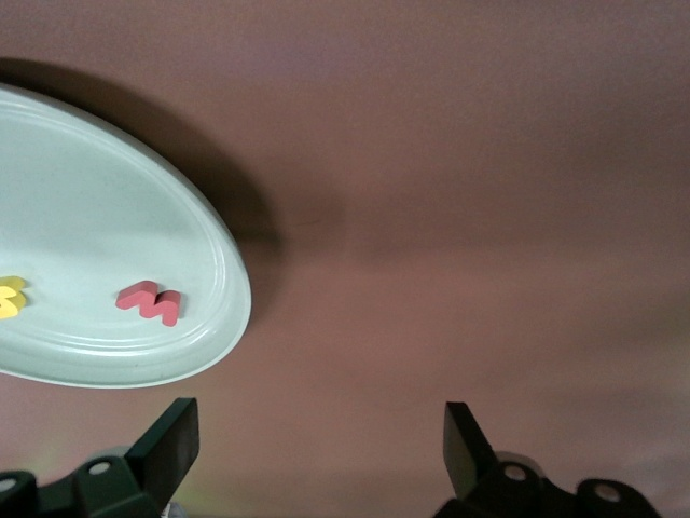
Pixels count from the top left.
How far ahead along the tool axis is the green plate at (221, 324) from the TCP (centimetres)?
8.4 centimetres
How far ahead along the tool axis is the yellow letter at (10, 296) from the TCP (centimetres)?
6.7 centimetres
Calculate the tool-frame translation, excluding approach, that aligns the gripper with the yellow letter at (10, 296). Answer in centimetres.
17.6 centimetres left, 3.8 centimetres up
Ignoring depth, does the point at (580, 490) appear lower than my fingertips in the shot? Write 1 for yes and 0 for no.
1
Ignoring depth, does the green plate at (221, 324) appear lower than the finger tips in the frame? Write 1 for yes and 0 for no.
0
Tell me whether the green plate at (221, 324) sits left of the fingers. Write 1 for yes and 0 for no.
1
